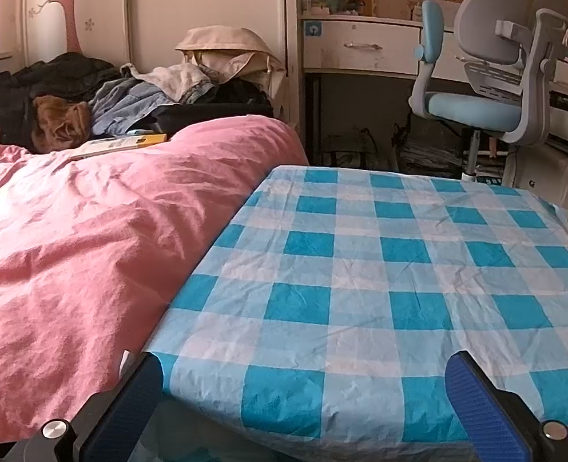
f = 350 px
Query: How far does the bed at (36, 251) lie from the point of view of this shot? Roughly is fine.
Result: 32 cm
Query: Order the table at (396, 251) and the surface at (117, 407) by distance to the camera: which is closest?
Result: the surface at (117, 407)
Query: Roughly how far is the table at (396, 251) from the bed at (36, 251) in the actual scene? Roughly is fine.
Result: 41 cm
Query: Distance of the surface at (265, 316) from the lens? Roughly is fine.
Result: 30 cm
Query: Is the surface at (158, 72) nearer the camera than the surface at (465, 224), or is it the reverse?
Result: the surface at (465, 224)
